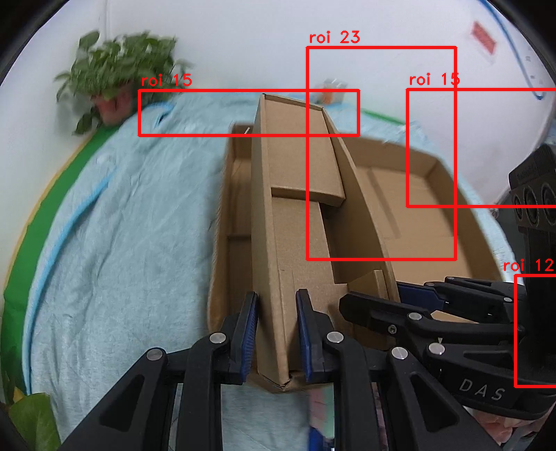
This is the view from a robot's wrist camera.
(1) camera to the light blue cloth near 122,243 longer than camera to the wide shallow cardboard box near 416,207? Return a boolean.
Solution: false
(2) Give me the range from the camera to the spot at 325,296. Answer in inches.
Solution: ~6.0 in
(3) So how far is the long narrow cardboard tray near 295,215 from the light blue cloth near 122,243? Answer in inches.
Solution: ~10.7 in
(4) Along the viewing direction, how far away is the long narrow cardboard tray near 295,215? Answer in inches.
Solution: ~7.1 in
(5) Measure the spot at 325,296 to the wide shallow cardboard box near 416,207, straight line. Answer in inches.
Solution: ~14.7 in
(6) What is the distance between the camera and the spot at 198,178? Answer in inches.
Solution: ~14.6 in
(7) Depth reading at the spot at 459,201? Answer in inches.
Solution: ~14.0 in
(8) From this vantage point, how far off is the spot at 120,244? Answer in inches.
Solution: ~10.5 in
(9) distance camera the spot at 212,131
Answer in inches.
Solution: ~18.3 in
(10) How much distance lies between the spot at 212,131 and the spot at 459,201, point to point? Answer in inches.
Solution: ~24.4 in
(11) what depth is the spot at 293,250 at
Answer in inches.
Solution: ~6.6 in
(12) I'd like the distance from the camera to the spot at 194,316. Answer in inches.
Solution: ~9.6 in
